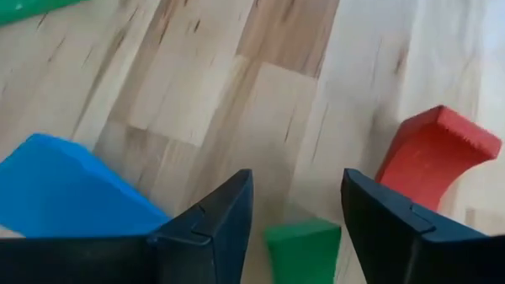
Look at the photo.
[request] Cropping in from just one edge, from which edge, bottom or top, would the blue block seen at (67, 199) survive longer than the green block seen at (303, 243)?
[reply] bottom
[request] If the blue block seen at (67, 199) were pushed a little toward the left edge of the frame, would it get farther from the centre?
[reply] yes
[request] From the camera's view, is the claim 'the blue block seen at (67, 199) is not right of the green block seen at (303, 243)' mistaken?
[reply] no
